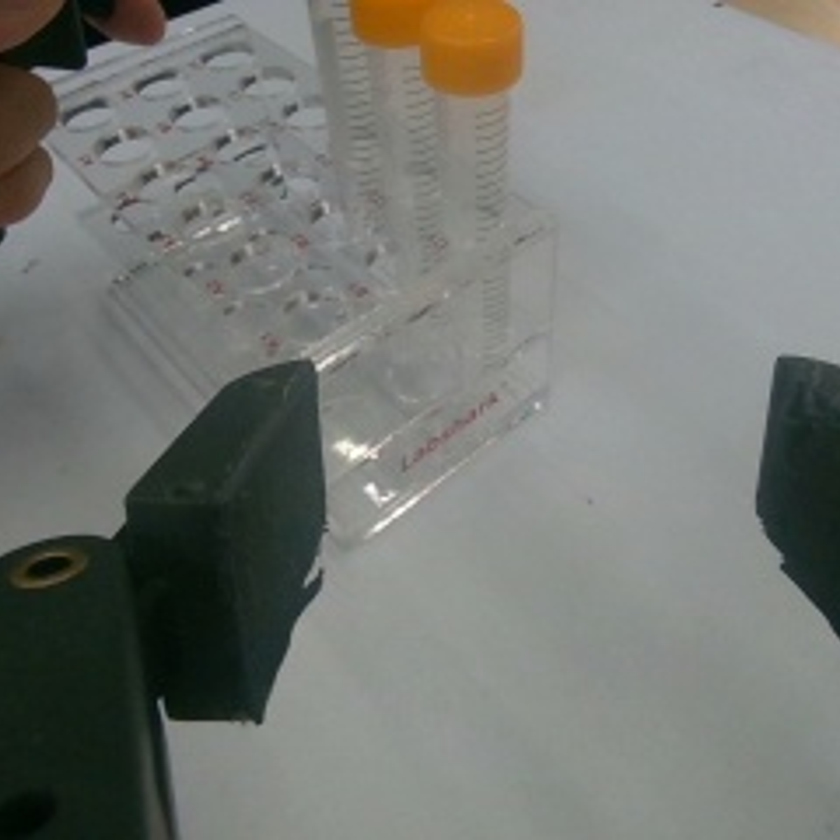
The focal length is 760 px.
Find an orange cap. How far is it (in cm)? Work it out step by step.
Position in the image: (481, 71)
Opposite edges: (421, 49), (519, 49)
Size in pixels = 519 - 421 = 98 px
True size ≈ 1.9 cm
Depth = focal length * true size / size in pixels = 760 * 1.9 / 98 = 14.7 cm
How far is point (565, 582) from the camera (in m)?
0.206
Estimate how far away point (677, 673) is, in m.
0.190
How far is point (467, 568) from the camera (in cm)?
20.9
